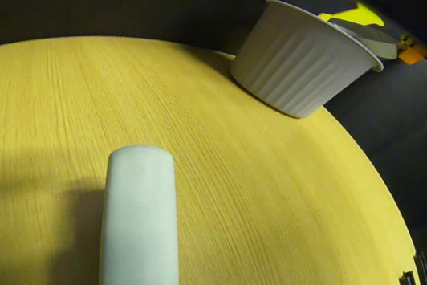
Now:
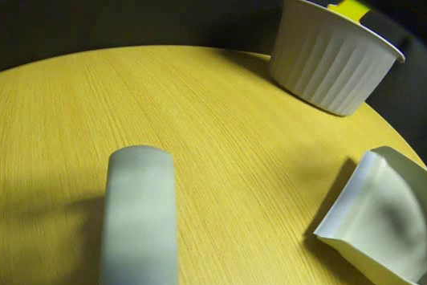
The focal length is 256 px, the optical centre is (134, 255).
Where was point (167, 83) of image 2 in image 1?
[125, 73]
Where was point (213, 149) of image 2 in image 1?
[158, 138]
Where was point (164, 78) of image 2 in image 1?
[123, 68]
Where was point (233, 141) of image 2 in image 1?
[179, 132]
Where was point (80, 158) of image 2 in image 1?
[24, 138]
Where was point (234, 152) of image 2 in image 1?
[179, 142]
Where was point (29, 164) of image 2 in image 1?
out of view
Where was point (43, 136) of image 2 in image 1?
out of view
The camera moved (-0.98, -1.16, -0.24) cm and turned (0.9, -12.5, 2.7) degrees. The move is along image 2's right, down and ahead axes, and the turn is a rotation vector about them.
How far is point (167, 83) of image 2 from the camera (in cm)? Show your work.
In image 1: (125, 73)
Lens distortion: too large to triangulate
Depth by eye: about 24.1 cm
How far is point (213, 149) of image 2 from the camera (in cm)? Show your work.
In image 1: (158, 138)
Lens distortion: too large to triangulate
Depth by eye: about 20.9 cm
